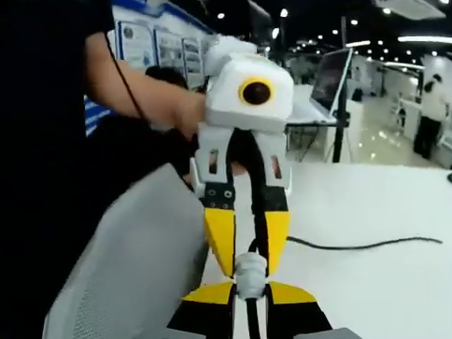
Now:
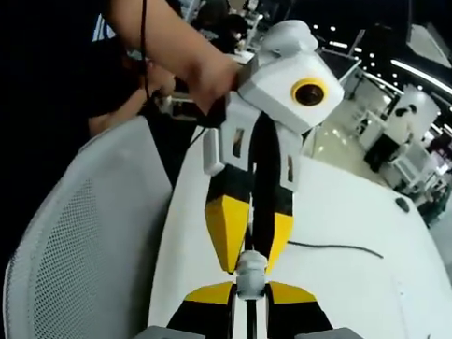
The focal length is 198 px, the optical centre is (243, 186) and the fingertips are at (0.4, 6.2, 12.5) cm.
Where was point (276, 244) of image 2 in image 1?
[273, 242]
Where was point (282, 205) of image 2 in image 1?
[273, 204]
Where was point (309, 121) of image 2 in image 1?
[275, 116]
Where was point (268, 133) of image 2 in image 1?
[247, 143]
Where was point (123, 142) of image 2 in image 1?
[152, 191]
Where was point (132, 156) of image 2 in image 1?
[165, 201]
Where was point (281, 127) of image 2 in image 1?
[258, 133]
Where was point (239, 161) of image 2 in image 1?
[217, 176]
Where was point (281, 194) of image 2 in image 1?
[270, 193]
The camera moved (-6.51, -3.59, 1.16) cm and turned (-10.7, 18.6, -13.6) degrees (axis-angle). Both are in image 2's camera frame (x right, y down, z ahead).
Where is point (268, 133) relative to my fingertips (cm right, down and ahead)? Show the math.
Same point in image 1: (247, 143)
Lens distortion: small
Without the rotation = (247, 143) rotated by (10.7, -18.6, 13.6) degrees = (196, 94)
Disparity in x = 196 − 268 = -72 px
Pixels from centre = 196 − 243 = -47 px
Depth = (focal length × move right − pixels from centre × move ahead) ÷ disparity = (198 × (-6.51) − (-47) × 1.16) ÷ (-72) = (-1288.98 − (-54.52)) ÷ (-72) = -1234.46 ÷ (-72) = 17.1 cm
Right of the camera ≈ 2.2 cm
Down from the camera ≈ -4.8 cm
Offset = (right, down, depth) − fingertips = (2.2, -4.8, 17.1) − (0.4, 6.2, 12.5) = (1.8, -11.0, 4.6) cm
Between the fingers? no
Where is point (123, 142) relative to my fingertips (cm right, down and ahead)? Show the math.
Same point in image 1: (152, 191)
Lens distortion: too large to triangulate
Estimated depth ≈ 23.9 cm
Right of the camera ≈ -17.0 cm
Down from the camera ≈ -6.3 cm
Offset = (right, down, depth) − fingertips = (-17.0, -6.3, 23.9) − (0.4, 6.2, 12.5) = (-17.4, -12.5, 11.4) cm
Between the fingers? no
